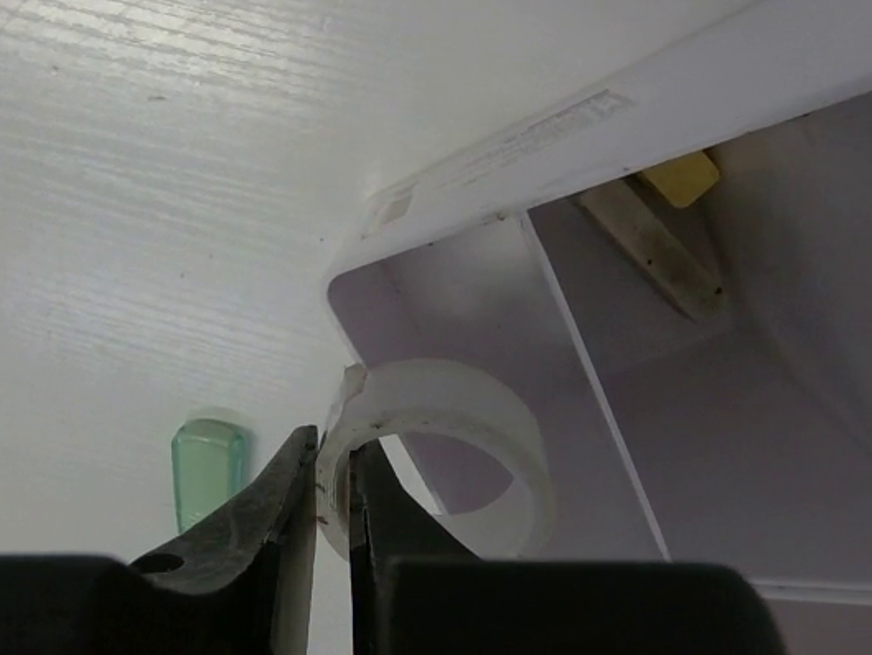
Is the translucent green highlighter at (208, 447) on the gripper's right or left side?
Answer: Left.
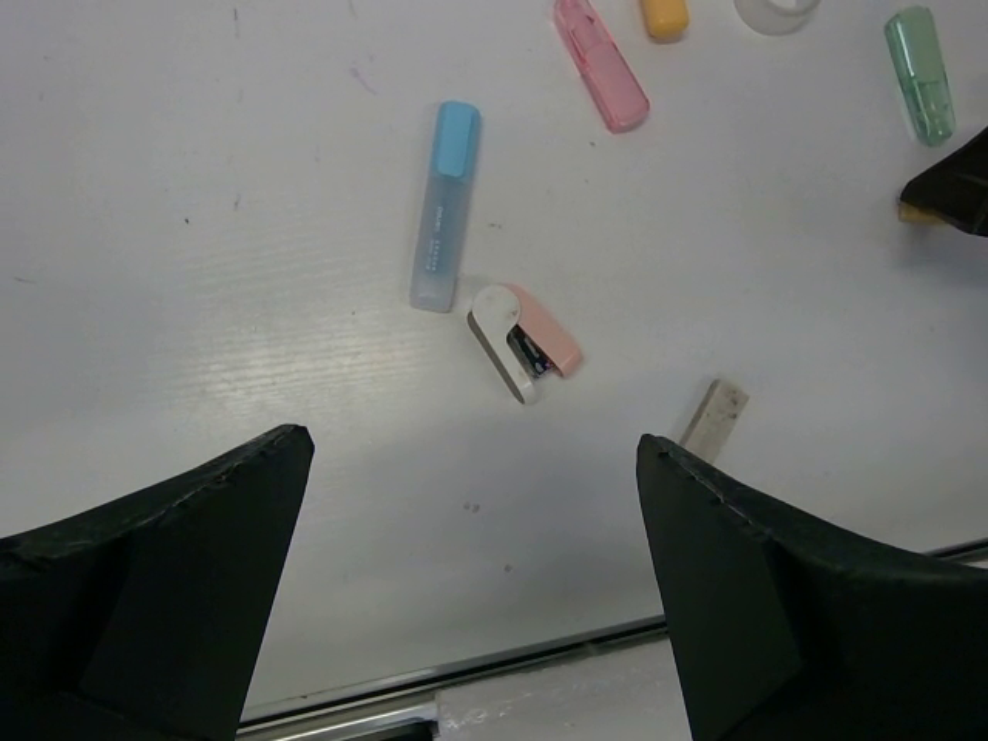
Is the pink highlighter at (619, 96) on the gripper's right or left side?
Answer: Right.
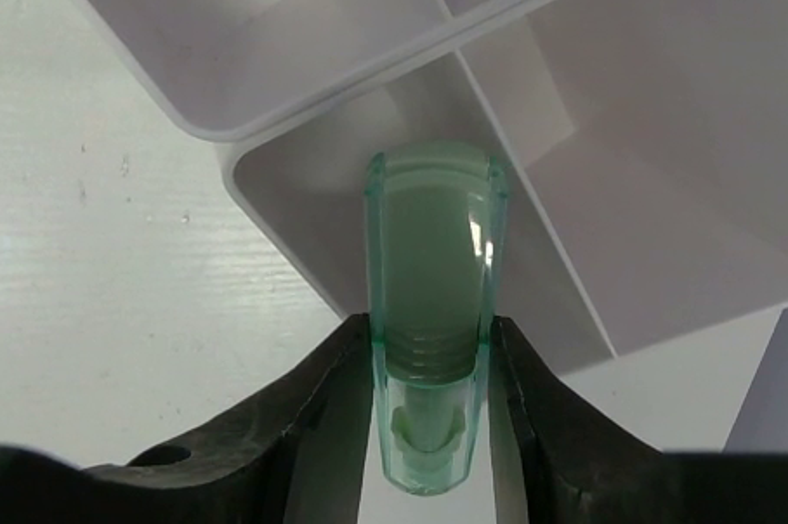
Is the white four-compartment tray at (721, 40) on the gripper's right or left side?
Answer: Right.
